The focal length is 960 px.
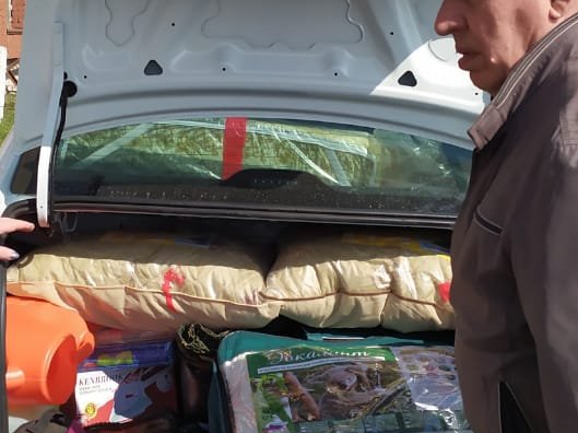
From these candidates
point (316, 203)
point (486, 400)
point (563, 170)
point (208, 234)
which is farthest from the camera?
point (208, 234)

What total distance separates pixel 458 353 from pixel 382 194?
3.42 feet

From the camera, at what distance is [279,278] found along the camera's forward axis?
8.76 feet

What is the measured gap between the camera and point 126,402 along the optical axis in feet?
9.50

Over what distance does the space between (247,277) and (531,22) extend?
1345 mm

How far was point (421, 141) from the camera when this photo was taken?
3125 millimetres

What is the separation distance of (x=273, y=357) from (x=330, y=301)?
0.74 feet

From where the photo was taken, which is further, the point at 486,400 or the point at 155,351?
the point at 155,351

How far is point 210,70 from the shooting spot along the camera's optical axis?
108 inches

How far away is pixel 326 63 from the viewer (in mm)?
2805

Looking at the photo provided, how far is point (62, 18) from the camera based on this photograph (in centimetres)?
270

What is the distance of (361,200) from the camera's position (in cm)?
259

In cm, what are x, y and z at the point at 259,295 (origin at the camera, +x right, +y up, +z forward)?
(-8, -21, 263)

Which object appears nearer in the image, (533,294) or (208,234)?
(533,294)

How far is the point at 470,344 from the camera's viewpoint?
1.57 m

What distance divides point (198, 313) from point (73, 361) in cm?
36

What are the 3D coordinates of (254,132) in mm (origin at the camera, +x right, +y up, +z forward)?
(-121, 287, 3265)

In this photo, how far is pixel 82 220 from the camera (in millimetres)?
3197

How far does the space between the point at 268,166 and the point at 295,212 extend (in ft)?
2.16

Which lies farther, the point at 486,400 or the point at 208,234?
the point at 208,234

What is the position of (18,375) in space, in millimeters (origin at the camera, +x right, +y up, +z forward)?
(-675, -394, 2376)

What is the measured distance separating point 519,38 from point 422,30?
134 centimetres

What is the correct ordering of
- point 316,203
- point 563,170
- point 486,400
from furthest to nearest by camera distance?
point 316,203
point 486,400
point 563,170
